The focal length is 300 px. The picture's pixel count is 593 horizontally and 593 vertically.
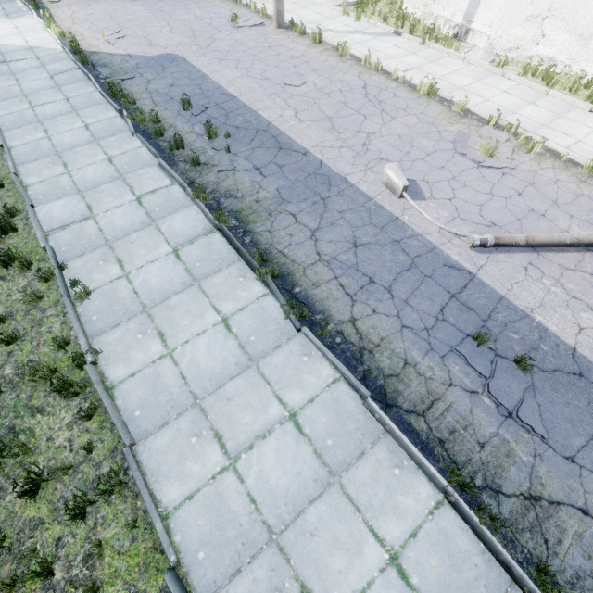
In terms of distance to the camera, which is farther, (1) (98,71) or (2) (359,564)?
(1) (98,71)

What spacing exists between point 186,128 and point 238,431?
8.42 m

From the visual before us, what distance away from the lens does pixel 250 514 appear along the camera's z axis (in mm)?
3729

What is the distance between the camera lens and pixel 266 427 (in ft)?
14.0

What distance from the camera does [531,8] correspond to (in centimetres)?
1054

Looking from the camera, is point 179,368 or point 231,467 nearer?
point 231,467

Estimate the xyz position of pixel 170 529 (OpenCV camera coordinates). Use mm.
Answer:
(-1553, 2861, 3641)

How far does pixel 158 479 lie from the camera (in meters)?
3.92

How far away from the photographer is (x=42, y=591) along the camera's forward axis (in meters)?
3.33

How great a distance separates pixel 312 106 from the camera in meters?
9.39

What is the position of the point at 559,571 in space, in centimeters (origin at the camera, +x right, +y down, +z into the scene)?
(308, 322, 347)

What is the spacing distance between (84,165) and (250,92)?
18.6 feet

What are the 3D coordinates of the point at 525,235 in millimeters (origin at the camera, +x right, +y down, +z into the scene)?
(4638, -1227, 5996)

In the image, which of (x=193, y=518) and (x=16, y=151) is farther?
(x=16, y=151)

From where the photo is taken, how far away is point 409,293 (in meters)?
5.57

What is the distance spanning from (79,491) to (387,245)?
6.41 m

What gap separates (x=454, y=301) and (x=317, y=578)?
4626mm

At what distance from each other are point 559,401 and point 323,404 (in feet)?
11.8

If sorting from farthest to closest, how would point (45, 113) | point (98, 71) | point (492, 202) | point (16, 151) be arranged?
point (98, 71) → point (45, 113) → point (16, 151) → point (492, 202)

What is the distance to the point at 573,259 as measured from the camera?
6.06 metres

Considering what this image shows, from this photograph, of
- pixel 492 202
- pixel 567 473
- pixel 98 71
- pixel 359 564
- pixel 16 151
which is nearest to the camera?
pixel 359 564

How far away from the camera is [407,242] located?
6273 mm

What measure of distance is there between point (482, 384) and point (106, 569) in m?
5.55
